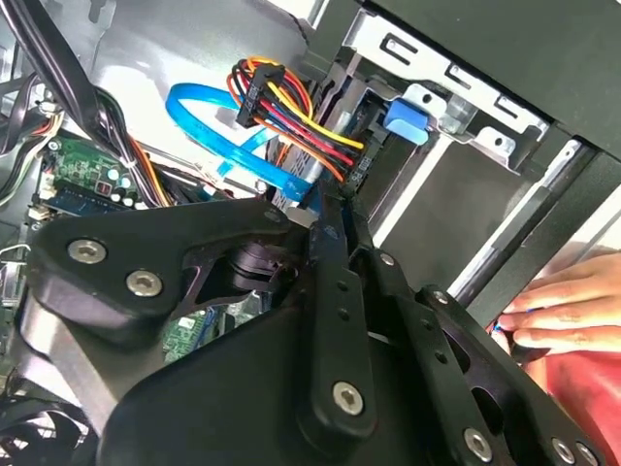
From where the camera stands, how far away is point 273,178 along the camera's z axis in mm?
152

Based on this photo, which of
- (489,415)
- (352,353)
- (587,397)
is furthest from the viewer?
(587,397)

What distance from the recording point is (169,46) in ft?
0.86

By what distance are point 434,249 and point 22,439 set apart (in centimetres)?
34.8

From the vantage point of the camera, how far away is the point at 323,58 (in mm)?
119

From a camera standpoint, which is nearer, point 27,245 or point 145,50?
point 145,50

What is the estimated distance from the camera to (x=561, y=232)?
0.511ft

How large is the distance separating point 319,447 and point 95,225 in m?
0.06

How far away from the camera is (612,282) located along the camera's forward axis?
34.6 centimetres

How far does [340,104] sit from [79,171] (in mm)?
219

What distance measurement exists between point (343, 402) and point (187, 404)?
0.02 m

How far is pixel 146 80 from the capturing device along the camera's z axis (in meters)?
0.27

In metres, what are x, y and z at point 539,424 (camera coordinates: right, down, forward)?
(0.049, 0.041, 0.081)

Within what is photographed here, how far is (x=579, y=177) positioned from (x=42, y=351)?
0.17 meters

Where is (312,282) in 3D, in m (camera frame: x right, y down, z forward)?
(0.001, 0.012, 0.089)

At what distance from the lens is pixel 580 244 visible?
0.39 m

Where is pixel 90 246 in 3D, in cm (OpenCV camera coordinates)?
(-4.0, 0.3, 7.1)

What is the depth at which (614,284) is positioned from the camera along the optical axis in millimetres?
345

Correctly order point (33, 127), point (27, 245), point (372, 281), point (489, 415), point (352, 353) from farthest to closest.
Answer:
1. point (27, 245)
2. point (33, 127)
3. point (372, 281)
4. point (489, 415)
5. point (352, 353)

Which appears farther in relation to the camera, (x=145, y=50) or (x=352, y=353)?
(x=145, y=50)

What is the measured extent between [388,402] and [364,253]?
58 millimetres

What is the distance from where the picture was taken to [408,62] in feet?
0.40
